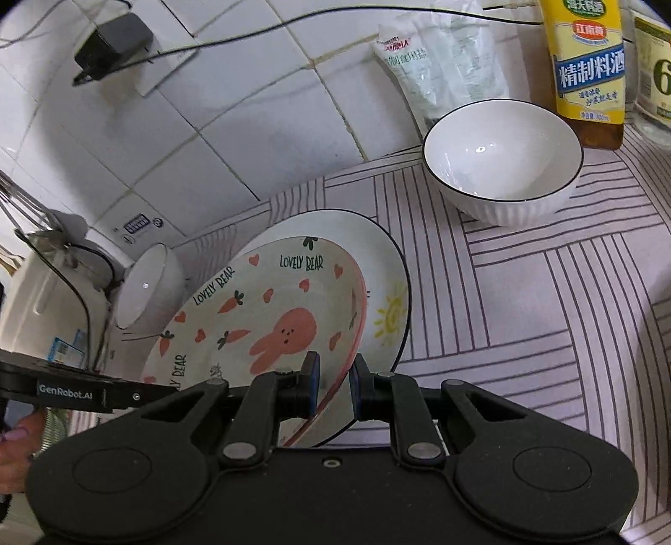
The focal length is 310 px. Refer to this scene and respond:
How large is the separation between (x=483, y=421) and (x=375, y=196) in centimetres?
26.0

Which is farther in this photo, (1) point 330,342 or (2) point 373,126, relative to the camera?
(2) point 373,126

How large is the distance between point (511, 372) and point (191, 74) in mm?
380

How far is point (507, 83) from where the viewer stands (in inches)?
9.13

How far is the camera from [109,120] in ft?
0.88

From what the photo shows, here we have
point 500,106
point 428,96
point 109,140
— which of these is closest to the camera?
point 500,106

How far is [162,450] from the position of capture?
0.168 feet

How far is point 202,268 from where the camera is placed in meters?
0.37

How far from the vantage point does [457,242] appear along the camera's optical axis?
0.728ft

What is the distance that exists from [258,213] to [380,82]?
0.21 metres

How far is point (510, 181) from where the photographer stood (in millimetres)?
219

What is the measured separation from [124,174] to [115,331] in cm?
24.9

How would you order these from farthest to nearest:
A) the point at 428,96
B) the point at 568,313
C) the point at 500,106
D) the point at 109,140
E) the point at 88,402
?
the point at 109,140 > the point at 428,96 > the point at 500,106 > the point at 568,313 > the point at 88,402

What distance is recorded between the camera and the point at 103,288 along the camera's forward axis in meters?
0.50

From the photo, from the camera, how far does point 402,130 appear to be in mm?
306

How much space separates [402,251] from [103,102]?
1.252 feet

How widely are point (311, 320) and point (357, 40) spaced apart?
0.26 meters

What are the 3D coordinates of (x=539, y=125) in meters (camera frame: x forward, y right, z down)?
(0.177, 0.163, -0.128)

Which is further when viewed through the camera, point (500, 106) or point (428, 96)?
point (428, 96)

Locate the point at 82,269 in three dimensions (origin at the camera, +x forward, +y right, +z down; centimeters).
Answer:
(45.1, -47.1, -3.8)

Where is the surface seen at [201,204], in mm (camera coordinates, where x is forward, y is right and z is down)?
(403, -184, -120)

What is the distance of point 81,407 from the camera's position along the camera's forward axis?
0.12m

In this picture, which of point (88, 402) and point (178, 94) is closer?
point (88, 402)
